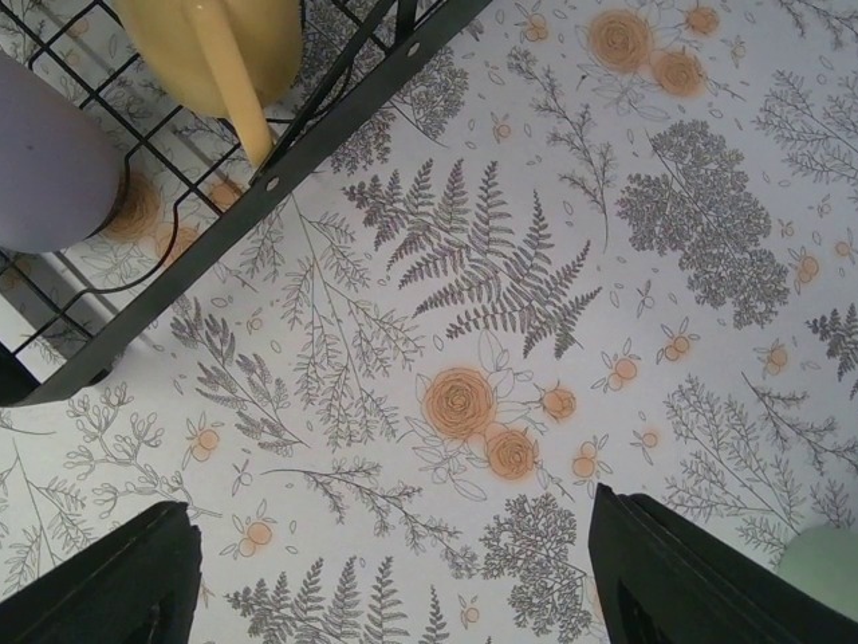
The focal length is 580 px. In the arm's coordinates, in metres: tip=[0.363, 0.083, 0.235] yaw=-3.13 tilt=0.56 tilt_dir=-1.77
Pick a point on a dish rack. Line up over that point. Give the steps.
Dish rack: at (83, 315)
Spot straight below the gripper: (361, 432)
Error right in the image ~ -0.150 m
Error up in the image ~ 0.064 m
Image right, in the arm's axes = (cos(yaw), sin(yaw)) = (cos(-3.13), sin(-3.13)) = (-1.000, -0.012)
Image up, in the arm's axes = (-sin(yaw), cos(yaw)) = (0.012, -1.000)
Move = error right * image right + error up * image up = -0.150 * (-1.000, -0.012) + 0.064 * (0.012, -1.000) = (0.151, -0.062) m
Target = tip + move = (0.363, 0.083) + (0.151, -0.062) = (0.514, 0.021) m
Distance to move = sqrt(0.151**2 + (-0.062)**2) = 0.163 m
Lined up before moving (within 0.02 m)? 0.163 >= 0.02, so no
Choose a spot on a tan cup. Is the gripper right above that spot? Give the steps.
Tan cup: at (217, 46)
Spot straight below the gripper: (361, 432)
Error right in the image ~ -0.059 m
Error up in the image ~ 0.154 m
Image right, in the arm's axes = (cos(yaw), sin(yaw)) = (cos(-3.13), sin(-3.13)) = (-1.000, -0.012)
Image up, in the arm's axes = (-sin(yaw), cos(yaw)) = (0.012, -1.000)
Move = error right * image right + error up * image up = -0.059 * (-1.000, -0.012) + 0.154 * (0.012, -1.000) = (0.061, -0.153) m
Target = tip + move = (0.363, 0.083) + (0.061, -0.153) = (0.424, -0.070) m
Distance to move = sqrt(0.061**2 + (-0.153)**2) = 0.165 m
Lined up (within 0.02 m)? 0.165 >= 0.02, so no
